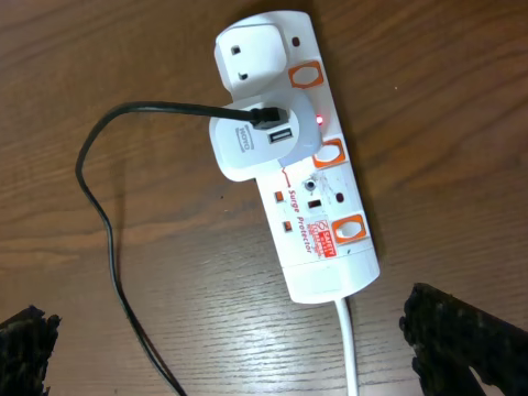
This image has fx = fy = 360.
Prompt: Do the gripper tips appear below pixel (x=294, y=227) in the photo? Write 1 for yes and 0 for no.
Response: 1

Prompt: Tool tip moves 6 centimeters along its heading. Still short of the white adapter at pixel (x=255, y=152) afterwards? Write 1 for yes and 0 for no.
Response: 1

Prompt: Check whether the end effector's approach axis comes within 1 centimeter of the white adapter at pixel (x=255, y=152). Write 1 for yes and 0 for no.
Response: 0

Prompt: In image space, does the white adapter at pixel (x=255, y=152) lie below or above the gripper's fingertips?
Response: above

